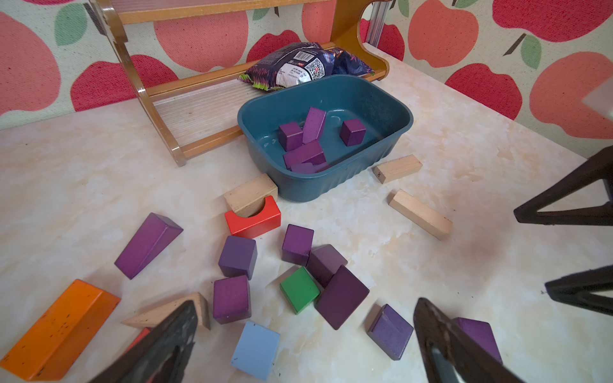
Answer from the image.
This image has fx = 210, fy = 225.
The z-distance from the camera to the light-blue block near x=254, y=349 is 0.168m.
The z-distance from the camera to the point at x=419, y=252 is 0.264m.
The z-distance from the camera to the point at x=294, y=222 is 0.272m.
